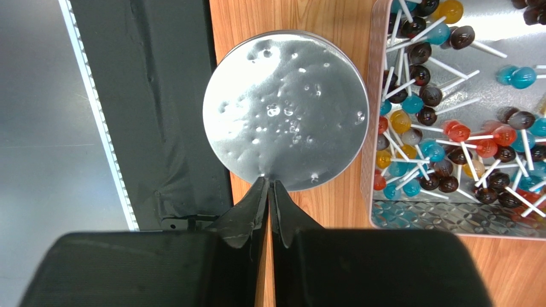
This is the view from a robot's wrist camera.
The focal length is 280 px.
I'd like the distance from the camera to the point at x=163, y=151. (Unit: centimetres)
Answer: 27.3
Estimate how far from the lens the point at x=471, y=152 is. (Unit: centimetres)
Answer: 21.9
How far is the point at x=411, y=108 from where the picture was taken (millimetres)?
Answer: 209
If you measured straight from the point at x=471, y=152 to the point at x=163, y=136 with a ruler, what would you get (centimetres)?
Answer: 27.0
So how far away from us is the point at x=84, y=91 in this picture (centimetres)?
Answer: 26.1
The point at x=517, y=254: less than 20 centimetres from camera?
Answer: no
